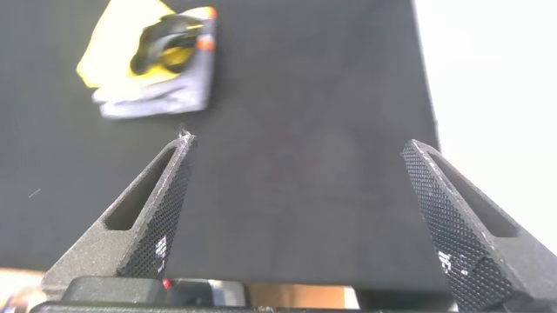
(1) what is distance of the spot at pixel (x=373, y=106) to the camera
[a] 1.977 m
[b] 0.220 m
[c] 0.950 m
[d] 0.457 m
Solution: [d]
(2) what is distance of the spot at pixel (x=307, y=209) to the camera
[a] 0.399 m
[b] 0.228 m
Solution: [a]
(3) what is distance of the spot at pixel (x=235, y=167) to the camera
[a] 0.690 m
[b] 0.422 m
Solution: [b]
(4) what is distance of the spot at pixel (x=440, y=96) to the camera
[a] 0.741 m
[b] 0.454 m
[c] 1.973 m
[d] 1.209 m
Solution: [b]
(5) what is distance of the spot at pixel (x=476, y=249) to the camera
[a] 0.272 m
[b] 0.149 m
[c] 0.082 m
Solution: [c]
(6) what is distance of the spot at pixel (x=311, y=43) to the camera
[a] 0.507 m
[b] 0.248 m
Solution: [a]
